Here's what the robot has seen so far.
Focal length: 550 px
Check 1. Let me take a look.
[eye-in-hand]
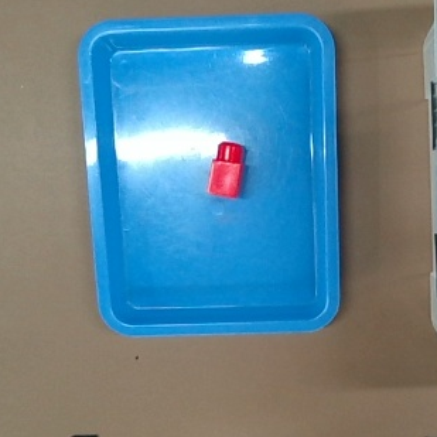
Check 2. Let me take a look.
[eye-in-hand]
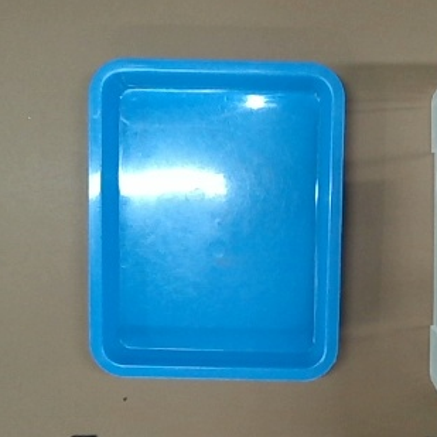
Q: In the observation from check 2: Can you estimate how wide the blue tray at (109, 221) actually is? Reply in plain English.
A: Around 26.4 centimetres across.
